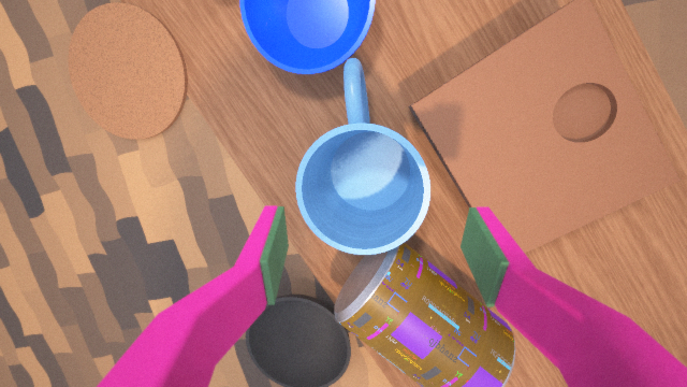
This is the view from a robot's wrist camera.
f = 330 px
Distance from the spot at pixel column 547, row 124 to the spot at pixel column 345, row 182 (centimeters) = 14
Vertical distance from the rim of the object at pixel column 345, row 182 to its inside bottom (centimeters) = 7
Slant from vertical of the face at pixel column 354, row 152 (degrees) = 90
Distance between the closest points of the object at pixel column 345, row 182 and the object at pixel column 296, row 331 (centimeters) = 7
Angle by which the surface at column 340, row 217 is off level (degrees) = 85
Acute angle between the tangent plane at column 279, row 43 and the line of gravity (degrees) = 37
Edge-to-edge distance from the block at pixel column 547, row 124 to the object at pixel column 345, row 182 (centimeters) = 1
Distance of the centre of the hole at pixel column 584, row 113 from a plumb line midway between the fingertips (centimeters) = 12
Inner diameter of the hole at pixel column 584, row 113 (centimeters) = 3
